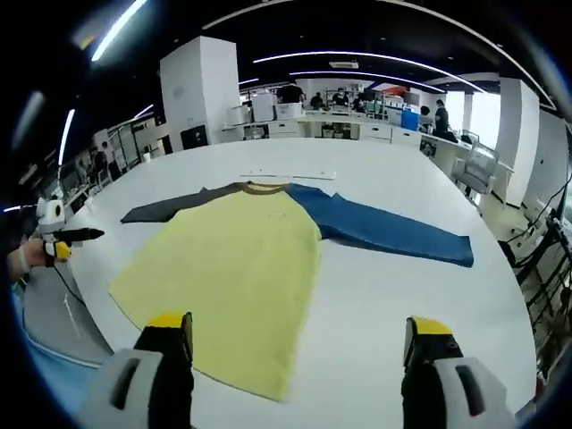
Prompt: If I'm looking through this camera, how far away is the thin pale strip at (x=288, y=174)?
Response: 54.4 cm

Prompt: How far is the thin pale strip at (x=288, y=174) from the white table at (x=393, y=295)?
Response: 44.1 cm

Prompt: Judging by depth only, is point (x=201, y=323) nearer to the viewer than point (x=361, y=217)? Answer yes or no.
Response: yes

